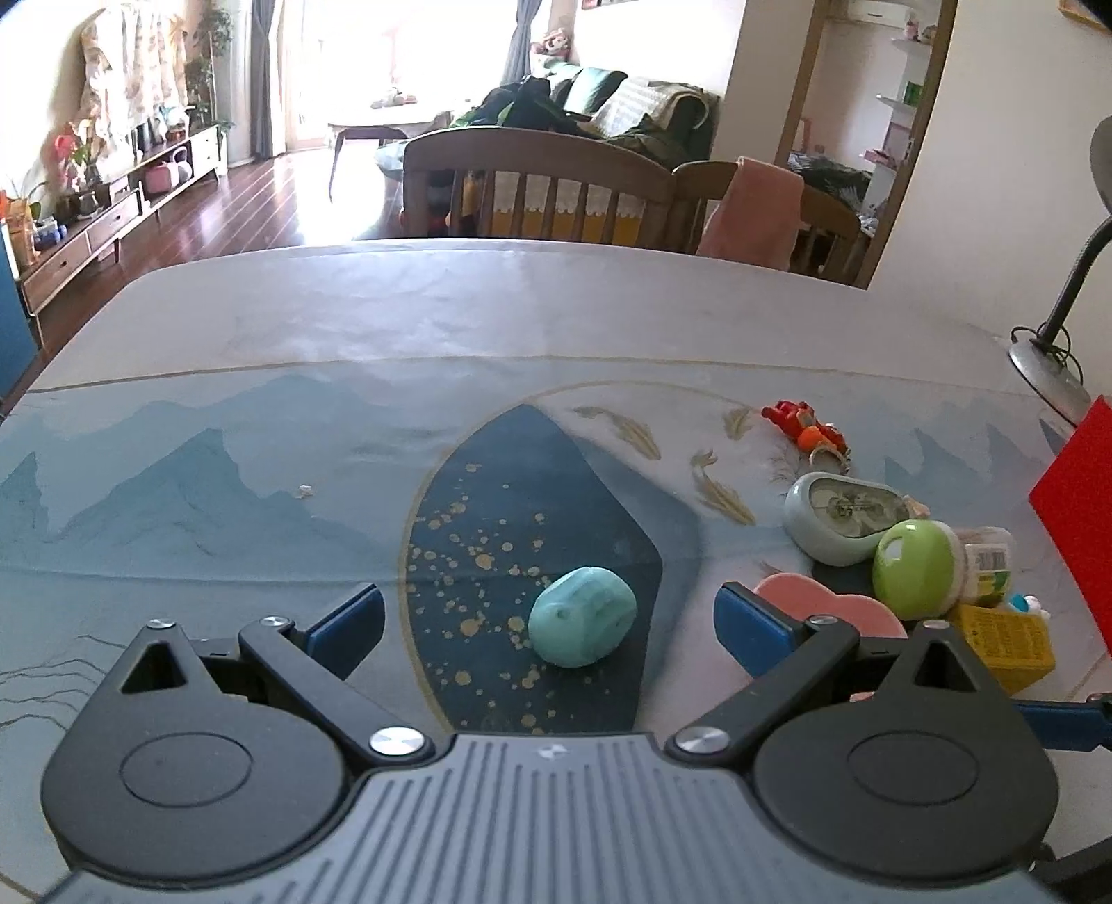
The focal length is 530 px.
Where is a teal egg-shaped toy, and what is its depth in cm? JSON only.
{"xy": [581, 617], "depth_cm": 16.0}
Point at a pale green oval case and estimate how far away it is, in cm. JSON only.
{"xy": [838, 519], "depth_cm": 21.3}
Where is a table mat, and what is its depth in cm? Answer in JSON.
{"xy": [208, 501], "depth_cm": 19.1}
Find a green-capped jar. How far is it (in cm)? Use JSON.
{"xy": [914, 569], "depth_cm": 17.3}
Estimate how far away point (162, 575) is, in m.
0.162
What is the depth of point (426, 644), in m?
0.166
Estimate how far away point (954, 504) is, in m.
0.257
